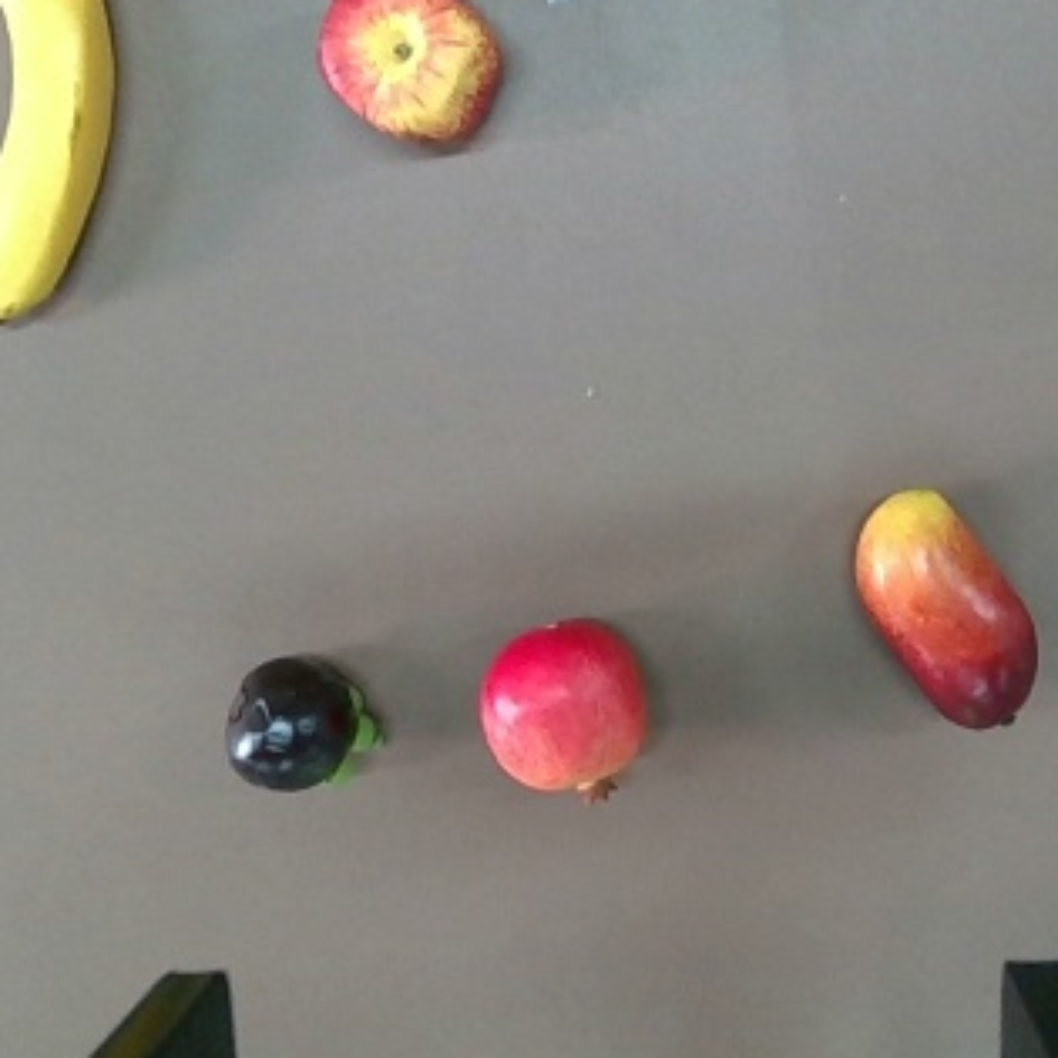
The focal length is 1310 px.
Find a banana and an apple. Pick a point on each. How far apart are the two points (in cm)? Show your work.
Banana: at (35, 95), depth: about 55.6 cm
Apple: at (411, 55), depth: about 52.6 cm
Offset across the image: about 16.9 cm
Depth offset = 55.6 - 52.6 = 3.0 cm
Distance = sqrt(offset across the image^2 + depth offset^2) = sqrt(16.9^2 + 3.0^2) = 17.2 cm
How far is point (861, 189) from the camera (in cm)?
60.0
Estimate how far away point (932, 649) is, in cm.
59.7
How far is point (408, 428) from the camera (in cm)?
62.2
